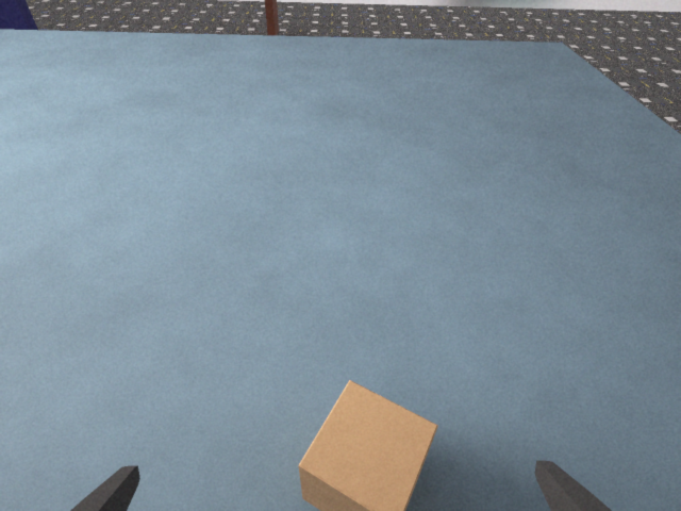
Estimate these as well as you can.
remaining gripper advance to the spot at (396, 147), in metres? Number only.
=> 0.205
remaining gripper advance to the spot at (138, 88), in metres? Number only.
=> 0.285
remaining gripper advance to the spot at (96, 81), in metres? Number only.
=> 0.297
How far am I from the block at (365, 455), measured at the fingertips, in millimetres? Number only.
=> 8
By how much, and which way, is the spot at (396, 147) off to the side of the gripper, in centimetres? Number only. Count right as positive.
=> 4.1
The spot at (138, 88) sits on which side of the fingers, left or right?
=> left
